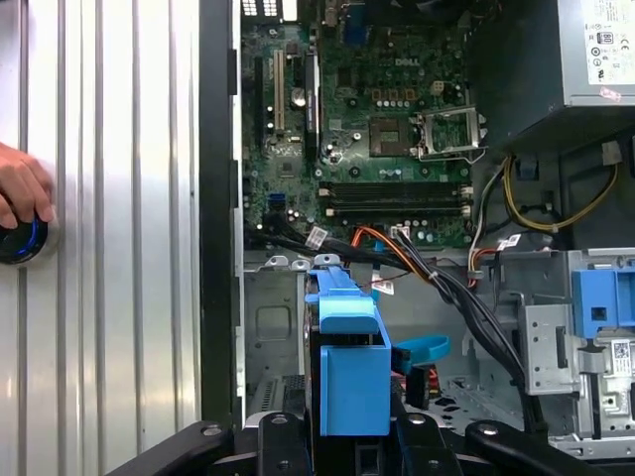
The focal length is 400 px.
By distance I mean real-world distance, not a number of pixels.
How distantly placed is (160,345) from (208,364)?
199 millimetres

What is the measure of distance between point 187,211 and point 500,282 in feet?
1.055

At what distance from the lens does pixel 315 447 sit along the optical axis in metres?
0.113

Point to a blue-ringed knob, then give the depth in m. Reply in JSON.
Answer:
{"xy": [15, 238], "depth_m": 0.373}

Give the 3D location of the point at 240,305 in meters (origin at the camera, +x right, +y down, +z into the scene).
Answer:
(-0.048, 0.041, 0.255)

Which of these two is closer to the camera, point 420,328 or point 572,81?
point 572,81

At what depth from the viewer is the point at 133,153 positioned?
42.6 cm

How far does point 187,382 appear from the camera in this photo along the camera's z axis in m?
0.414

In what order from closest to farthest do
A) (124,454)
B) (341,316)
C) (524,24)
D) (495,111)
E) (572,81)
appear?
(341,316)
(572,81)
(524,24)
(495,111)
(124,454)

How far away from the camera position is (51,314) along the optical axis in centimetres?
41.0

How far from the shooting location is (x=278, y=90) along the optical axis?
40.7cm

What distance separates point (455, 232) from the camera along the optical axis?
0.418 m

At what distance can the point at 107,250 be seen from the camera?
0.418m

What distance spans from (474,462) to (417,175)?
348mm

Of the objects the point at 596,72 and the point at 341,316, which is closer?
the point at 341,316

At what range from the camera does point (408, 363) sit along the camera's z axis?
8.65 inches

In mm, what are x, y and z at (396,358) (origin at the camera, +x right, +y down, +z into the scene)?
(47, 67, 226)

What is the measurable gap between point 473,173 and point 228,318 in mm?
320
